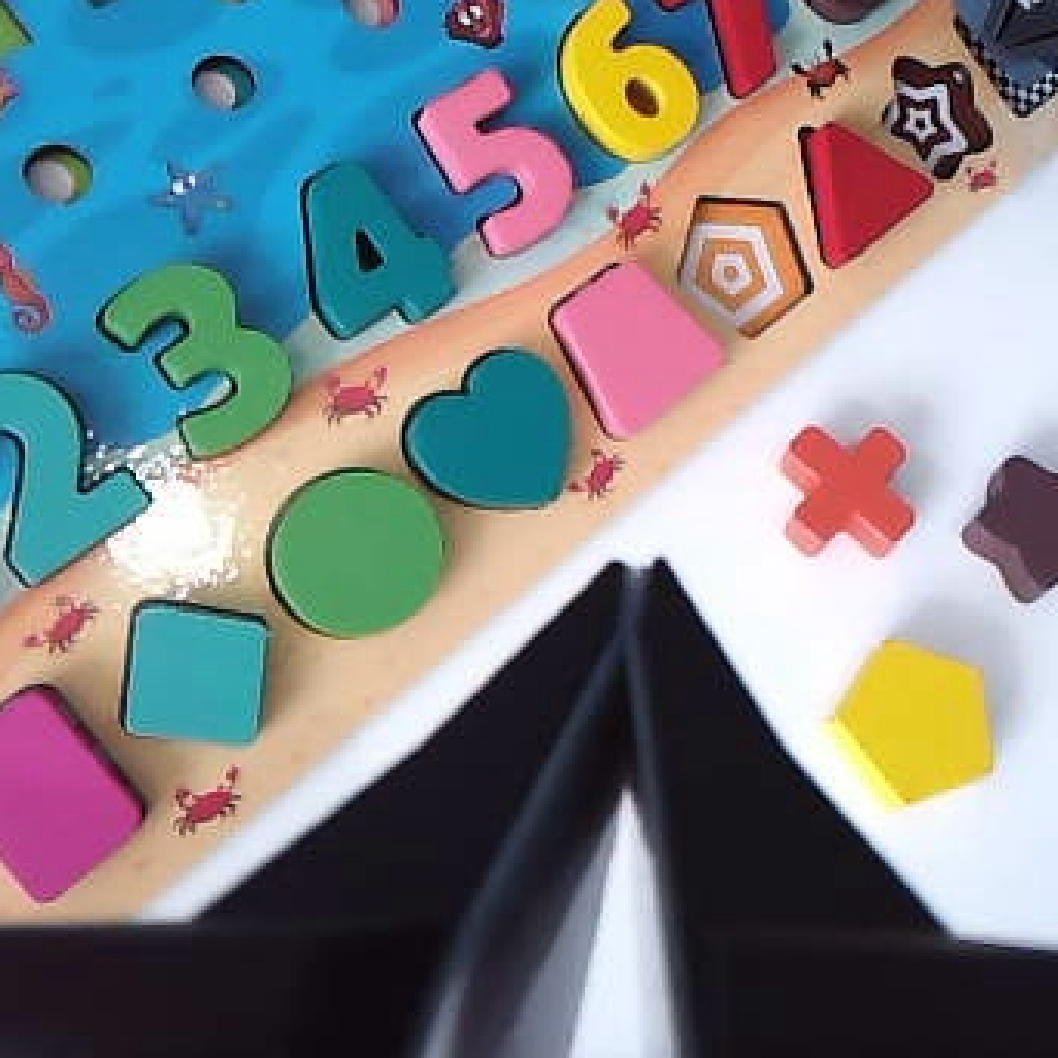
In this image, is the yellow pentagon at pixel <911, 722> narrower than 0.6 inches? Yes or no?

no

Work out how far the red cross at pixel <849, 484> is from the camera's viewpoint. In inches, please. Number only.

12.8

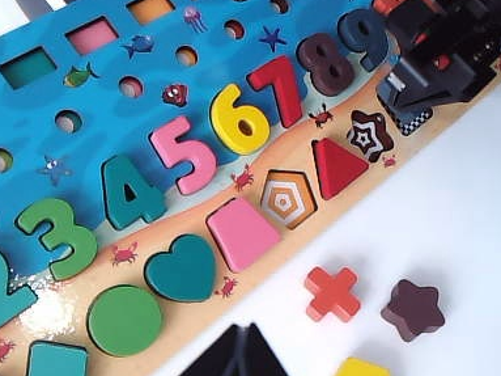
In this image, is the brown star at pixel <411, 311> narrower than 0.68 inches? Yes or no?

no

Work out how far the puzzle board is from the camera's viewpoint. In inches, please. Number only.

11.3

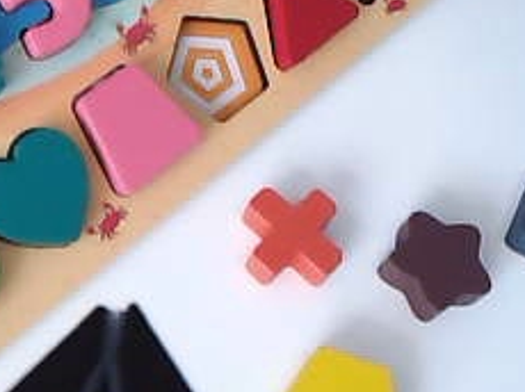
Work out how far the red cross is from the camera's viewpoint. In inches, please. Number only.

12.7

